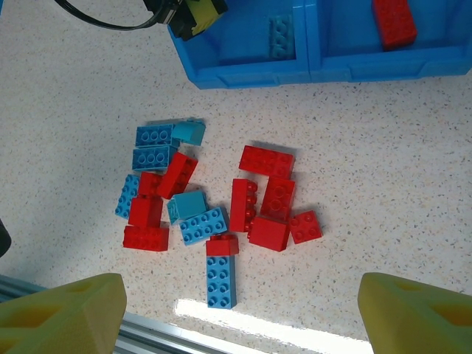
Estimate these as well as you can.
the blue brick located at column 220, row 267 forward offset from the fingertips along the gripper's axis: 20.4 centimeters
the red lego located at column 261, row 161 lateral offset from jaws: 2.7 centimeters to the right
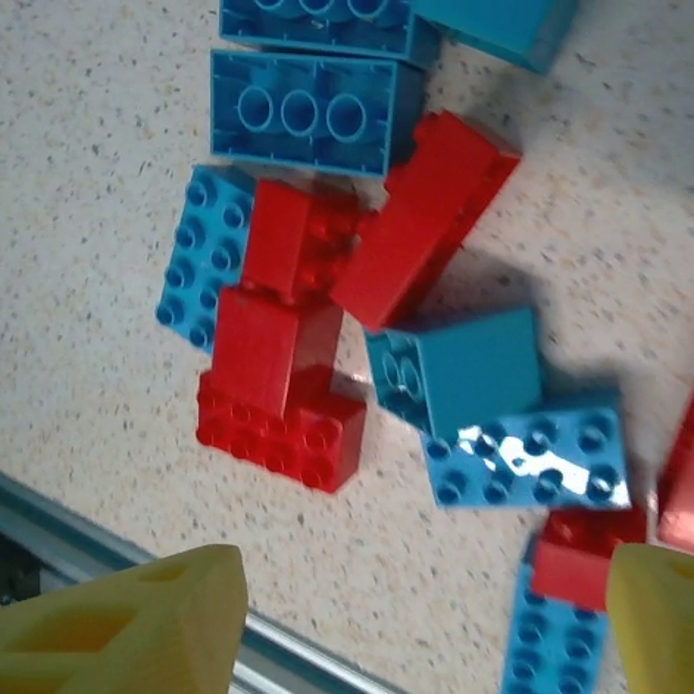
the long blue brick located at column 559, row 455 forward offset from the fingertips along the gripper's axis: 7.6 centimeters
the red lego located at column 459, row 168 lateral offset from jaws: 0.9 centimeters to the right
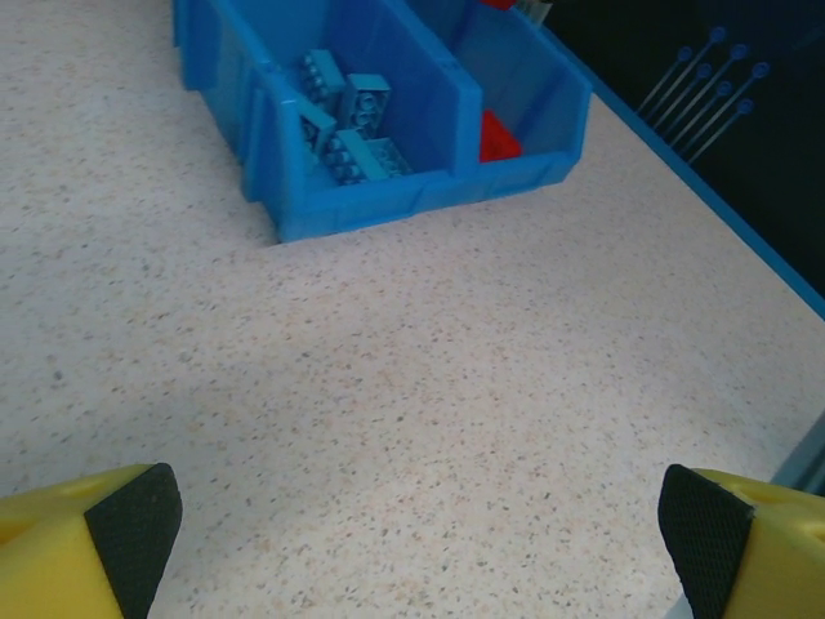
the blue bin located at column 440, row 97 forward offset from the fingertips along the gripper's axis: 35.1 centimeters
the blue bin lateral offset from jaws: 1.4 centimeters to the right
